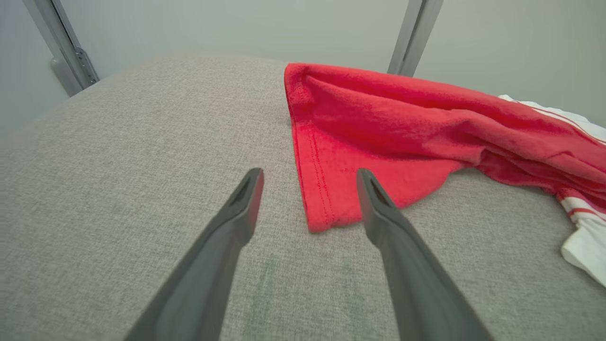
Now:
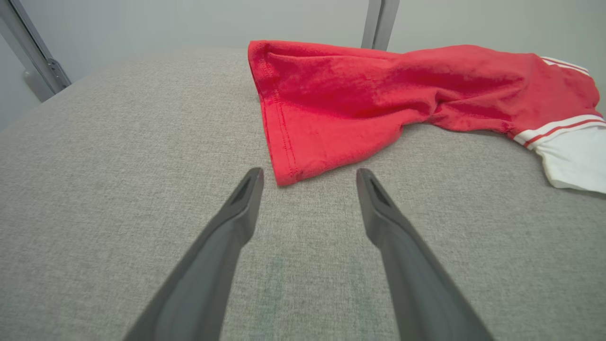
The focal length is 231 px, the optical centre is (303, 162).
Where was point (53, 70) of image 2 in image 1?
[80, 60]
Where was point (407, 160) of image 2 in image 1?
[452, 212]
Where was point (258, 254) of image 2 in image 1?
[285, 315]
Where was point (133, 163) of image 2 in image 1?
[154, 185]
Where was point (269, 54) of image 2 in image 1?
[307, 77]
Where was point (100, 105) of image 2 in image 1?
[124, 112]
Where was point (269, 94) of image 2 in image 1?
[302, 119]
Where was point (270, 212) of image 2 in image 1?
[300, 263]
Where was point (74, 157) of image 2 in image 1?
[92, 170]
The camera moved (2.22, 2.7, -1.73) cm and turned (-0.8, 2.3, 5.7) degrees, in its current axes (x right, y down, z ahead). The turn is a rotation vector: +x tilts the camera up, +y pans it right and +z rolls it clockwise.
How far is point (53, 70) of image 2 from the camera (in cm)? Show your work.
Match in image 1: (80, 60)
Lens distortion: too large to triangulate
Estimated depth: about 68.3 cm
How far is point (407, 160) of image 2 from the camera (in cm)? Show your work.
Match in image 1: (452, 212)
Lens distortion: small
Without the rotation = (452, 212) rotated by (0.8, -2.3, -5.7) degrees = (443, 193)
Shift in x = 443 - 407 = 36 px
Pixels from centre = 443 - 303 = 140 px
Depth = (focal length * move right - pixels from centre * move ahead) / shift = (231 * 2.22 - 140 * (-1.73)) / 36 = (512.82 - (-242.2)) / 36 = 755.02 / 36 = 21.0 cm
